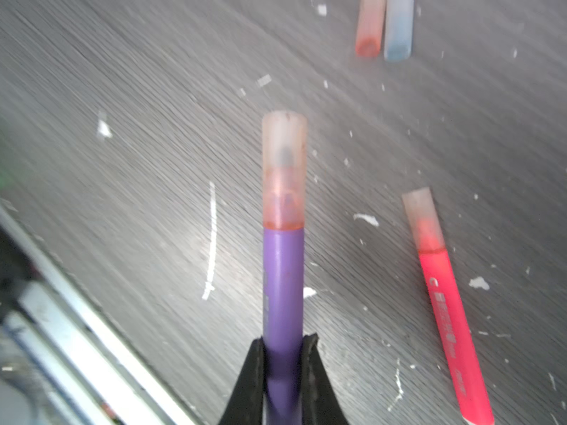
**Which is nearer to the camera, would you say: pixel (556,207) or pixel (134,19)? Reply in plain English.**
Closer: pixel (556,207)

**So how far is pixel (346,184) from pixel (521,112)? Reply in plain English.**
Around 11.1 centimetres, point to point.

**I need to know: is pixel (25,116) nearer the camera than pixel (393,380) is? Write 1 for yes and 0 for no.**
0

